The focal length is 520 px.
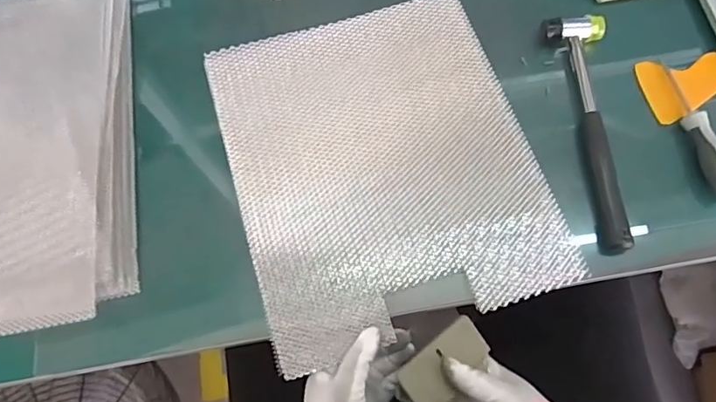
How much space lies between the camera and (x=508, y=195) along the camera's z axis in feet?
1.553

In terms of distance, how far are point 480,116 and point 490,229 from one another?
0.114 metres

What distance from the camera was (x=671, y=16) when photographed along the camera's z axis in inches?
21.57

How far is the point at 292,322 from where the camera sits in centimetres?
45.3

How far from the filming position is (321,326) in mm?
453

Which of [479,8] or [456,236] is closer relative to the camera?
[456,236]

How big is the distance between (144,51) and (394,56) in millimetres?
544

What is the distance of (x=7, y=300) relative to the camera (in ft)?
1.487

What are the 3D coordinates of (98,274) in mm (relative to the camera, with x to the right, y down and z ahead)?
(-219, 62, 455)

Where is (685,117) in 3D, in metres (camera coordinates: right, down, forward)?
(0.315, -0.080, 0.479)

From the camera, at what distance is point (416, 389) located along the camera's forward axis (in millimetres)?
444

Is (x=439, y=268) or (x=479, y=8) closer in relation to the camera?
(x=439, y=268)

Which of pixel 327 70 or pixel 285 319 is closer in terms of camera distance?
pixel 285 319

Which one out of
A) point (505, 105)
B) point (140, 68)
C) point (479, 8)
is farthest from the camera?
point (140, 68)

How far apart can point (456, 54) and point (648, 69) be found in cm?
19.3

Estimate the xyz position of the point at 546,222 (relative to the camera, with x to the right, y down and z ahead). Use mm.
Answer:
(170, 20, 459)

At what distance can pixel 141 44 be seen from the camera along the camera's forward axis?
0.890 meters

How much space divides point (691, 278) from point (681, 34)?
70.1 cm

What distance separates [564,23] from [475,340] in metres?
0.329

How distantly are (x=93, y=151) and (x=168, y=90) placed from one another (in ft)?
1.528

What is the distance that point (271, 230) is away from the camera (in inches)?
18.39

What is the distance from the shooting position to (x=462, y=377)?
43.6 cm

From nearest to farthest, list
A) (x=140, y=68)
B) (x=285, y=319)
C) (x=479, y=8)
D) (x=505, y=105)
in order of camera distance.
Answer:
(x=285, y=319)
(x=505, y=105)
(x=479, y=8)
(x=140, y=68)
